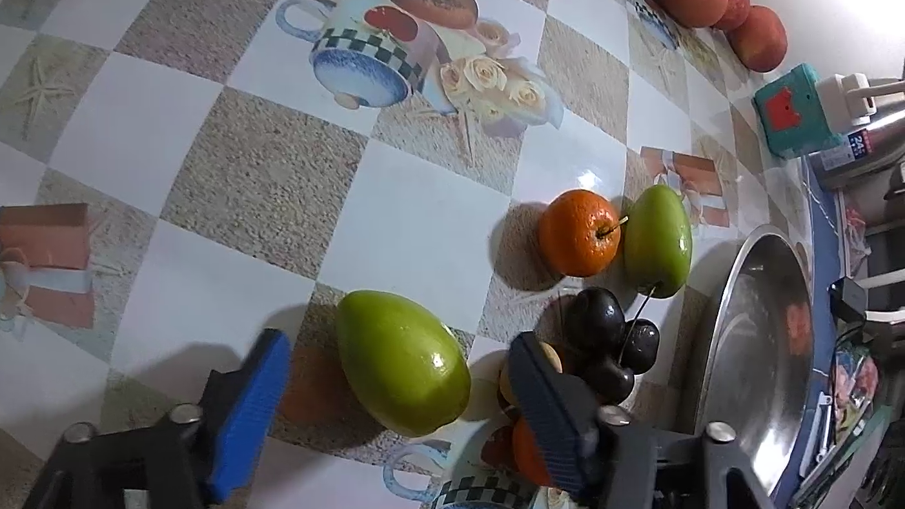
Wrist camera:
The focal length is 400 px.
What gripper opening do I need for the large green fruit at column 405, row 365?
1.4 inches
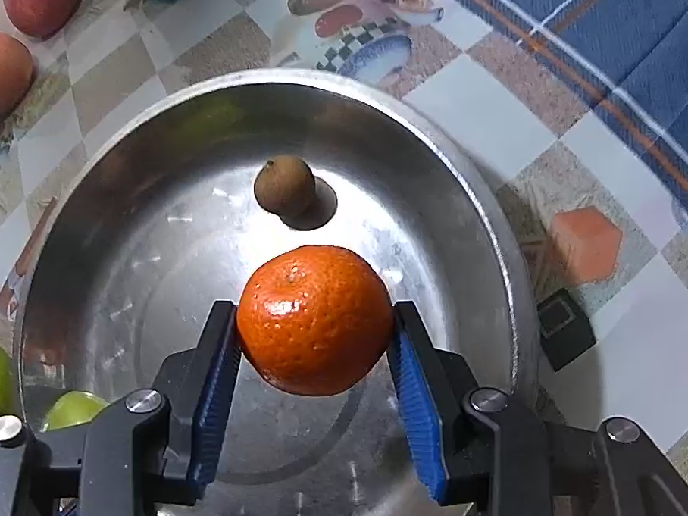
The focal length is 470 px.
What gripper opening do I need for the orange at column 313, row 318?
1.5 inches
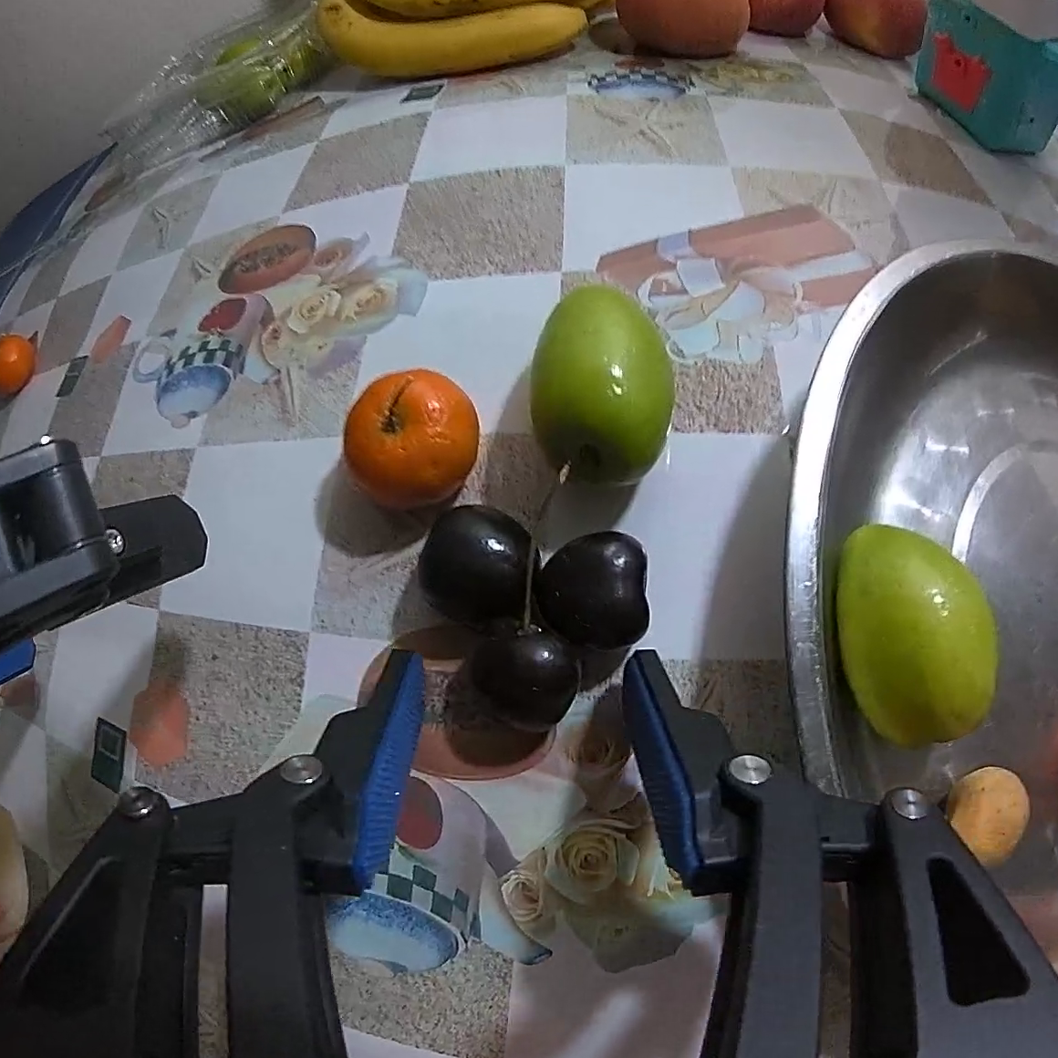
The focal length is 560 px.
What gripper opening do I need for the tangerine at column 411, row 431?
1.4 inches
